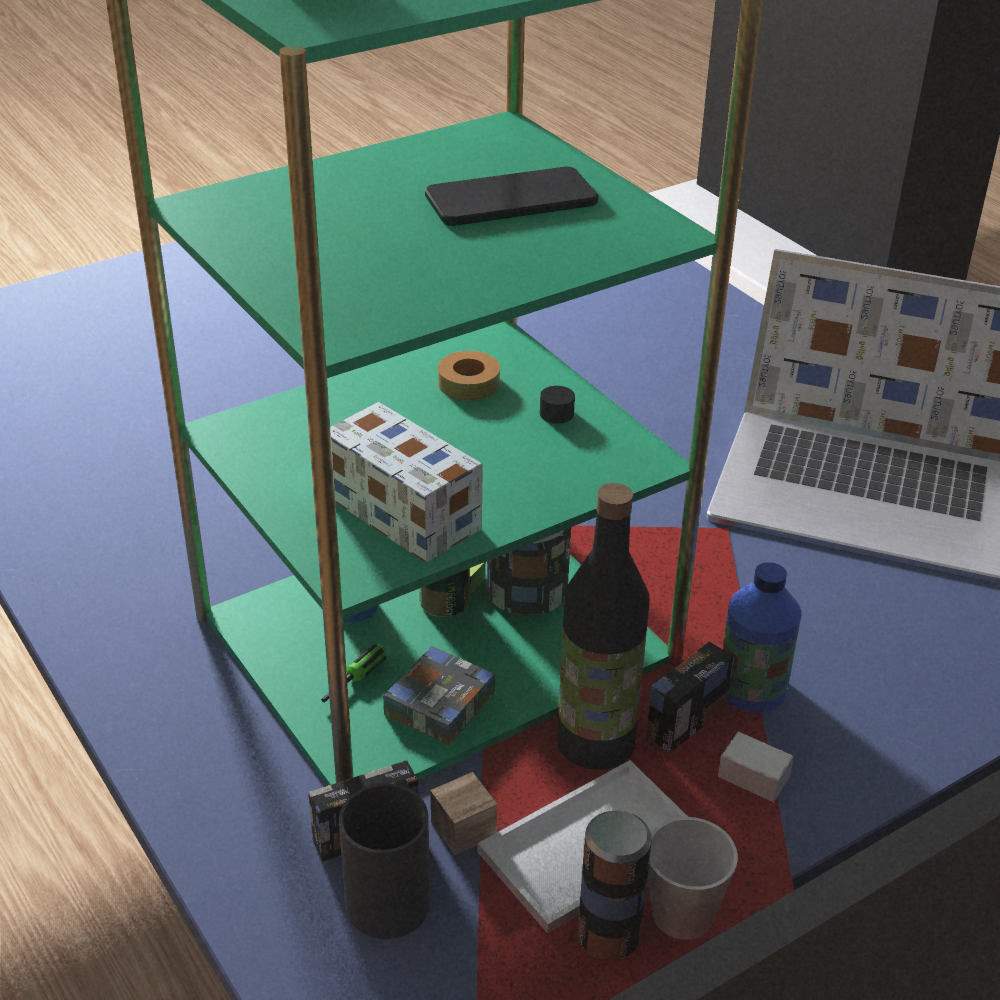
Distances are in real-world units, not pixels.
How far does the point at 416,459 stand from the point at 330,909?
395 millimetres

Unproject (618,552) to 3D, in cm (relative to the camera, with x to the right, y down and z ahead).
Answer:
(10.2, 4.5, 127.9)

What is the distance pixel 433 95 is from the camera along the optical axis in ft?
14.984

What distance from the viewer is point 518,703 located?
1.465 metres

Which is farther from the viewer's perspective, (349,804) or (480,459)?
(480,459)

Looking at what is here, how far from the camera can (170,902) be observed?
2.172 metres

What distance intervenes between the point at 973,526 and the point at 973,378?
0.197m

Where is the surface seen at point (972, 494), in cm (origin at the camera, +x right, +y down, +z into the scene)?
(55.5, -0.6, 174.6)

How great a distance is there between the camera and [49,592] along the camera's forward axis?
1.603m

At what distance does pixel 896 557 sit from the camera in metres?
1.659

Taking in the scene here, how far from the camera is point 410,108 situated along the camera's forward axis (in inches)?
176.59

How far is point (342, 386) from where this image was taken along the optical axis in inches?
58.40

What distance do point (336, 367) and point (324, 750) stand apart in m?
0.473

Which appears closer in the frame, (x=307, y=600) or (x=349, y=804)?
(x=349, y=804)

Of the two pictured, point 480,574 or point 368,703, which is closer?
point 368,703

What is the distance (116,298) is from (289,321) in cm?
106.2

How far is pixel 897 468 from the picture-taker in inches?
70.26
